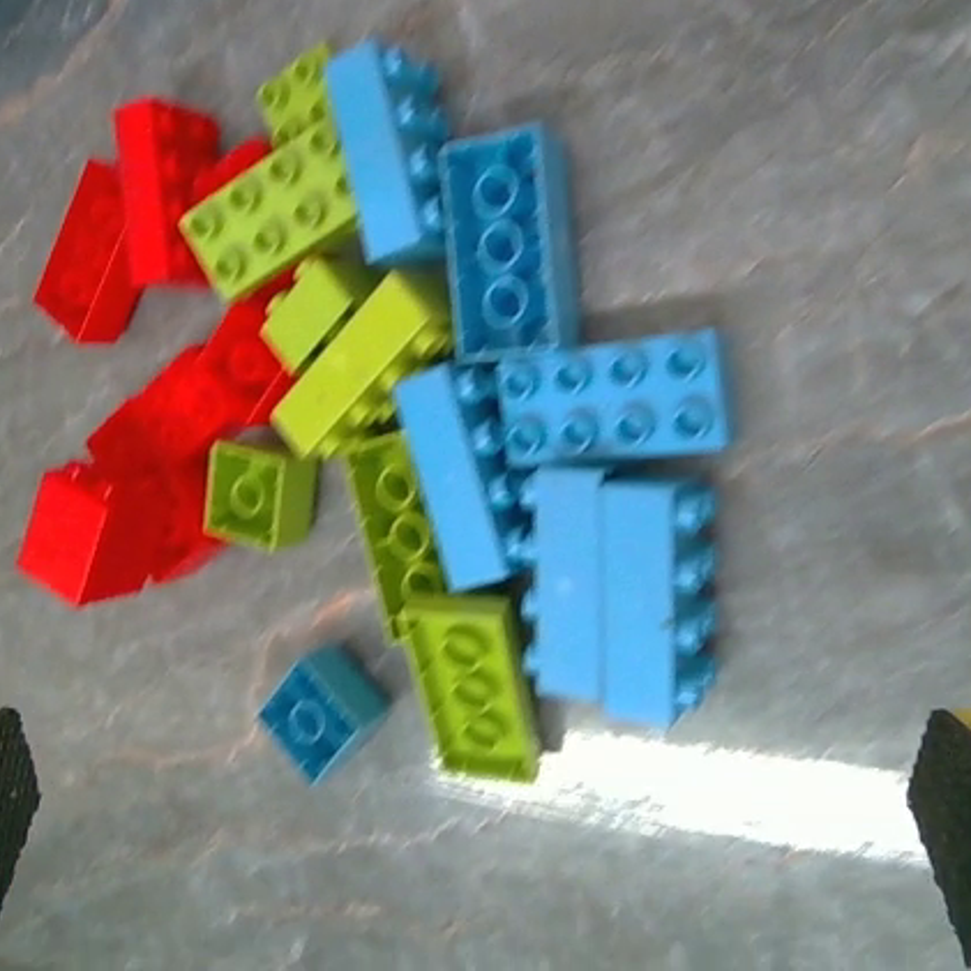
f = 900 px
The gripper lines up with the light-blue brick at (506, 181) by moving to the right.
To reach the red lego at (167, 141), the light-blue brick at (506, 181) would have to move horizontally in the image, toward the left.
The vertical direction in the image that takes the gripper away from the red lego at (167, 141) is down.
